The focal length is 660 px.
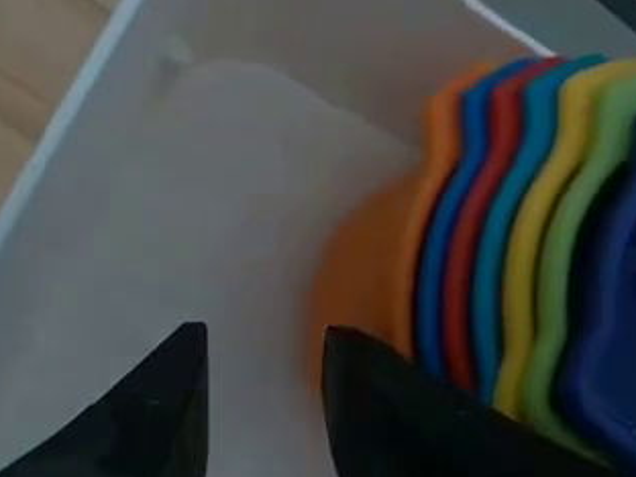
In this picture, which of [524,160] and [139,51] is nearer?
[524,160]

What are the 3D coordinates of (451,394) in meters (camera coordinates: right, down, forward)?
(0.015, 0.018, 0.081)

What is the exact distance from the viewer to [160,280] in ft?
0.46

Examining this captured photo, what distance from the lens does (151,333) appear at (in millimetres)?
138

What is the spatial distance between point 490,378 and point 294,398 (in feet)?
0.18

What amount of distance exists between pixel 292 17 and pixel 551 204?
7.8 cm

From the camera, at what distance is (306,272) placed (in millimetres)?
153

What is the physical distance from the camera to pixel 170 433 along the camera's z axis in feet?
0.22

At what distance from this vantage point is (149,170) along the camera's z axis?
0.14 metres

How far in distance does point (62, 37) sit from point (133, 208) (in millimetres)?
41

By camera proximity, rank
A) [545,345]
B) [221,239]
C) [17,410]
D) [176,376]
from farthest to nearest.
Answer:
[221,239] → [17,410] → [545,345] → [176,376]

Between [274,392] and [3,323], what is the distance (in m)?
0.06

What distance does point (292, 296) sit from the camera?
15.1 cm

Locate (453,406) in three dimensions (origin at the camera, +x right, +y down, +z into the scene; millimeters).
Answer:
(15, 19, 78)

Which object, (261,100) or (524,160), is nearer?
(524,160)

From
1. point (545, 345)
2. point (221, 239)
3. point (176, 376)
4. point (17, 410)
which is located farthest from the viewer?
point (221, 239)

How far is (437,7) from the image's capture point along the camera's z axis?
0.17 metres

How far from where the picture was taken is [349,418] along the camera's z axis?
9.0cm

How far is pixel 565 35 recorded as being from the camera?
191mm

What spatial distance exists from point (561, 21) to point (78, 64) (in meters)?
0.13

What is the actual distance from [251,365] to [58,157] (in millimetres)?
62

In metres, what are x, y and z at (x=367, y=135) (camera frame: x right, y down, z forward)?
(0.011, -0.025, 0.163)

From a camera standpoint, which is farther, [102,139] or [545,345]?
[102,139]
